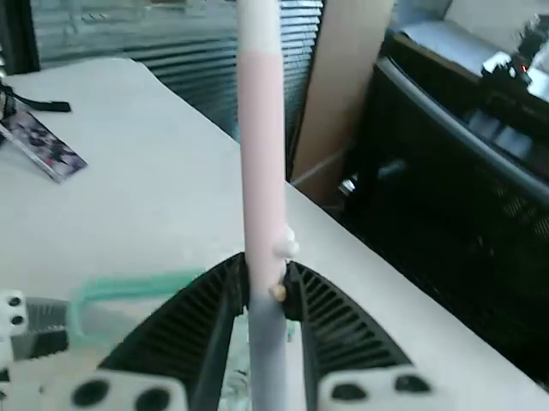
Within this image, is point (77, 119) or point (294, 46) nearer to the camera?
point (77, 119)

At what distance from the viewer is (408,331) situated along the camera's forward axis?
0.464 m

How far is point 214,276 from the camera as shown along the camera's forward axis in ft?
0.380

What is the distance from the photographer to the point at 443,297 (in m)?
0.664

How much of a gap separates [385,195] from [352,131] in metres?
0.773

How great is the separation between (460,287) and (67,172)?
2.005 ft

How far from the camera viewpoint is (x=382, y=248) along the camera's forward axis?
70.8cm

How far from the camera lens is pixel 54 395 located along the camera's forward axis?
71 millimetres

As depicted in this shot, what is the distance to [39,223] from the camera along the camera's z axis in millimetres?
422

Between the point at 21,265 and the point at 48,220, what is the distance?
0.063 m

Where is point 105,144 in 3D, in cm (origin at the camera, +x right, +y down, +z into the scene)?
(-24.6, -8.6, 54.0)

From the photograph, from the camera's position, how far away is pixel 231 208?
0.522 m

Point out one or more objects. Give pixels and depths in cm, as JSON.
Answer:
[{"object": "pen", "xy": [260, 170], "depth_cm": 11.5}]

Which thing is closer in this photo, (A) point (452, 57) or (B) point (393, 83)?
(B) point (393, 83)

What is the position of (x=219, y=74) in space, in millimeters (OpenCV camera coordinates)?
(-152, -314, 928)

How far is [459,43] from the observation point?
1405 mm

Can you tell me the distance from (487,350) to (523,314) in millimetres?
175

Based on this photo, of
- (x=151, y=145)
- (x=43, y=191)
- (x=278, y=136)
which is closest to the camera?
(x=278, y=136)
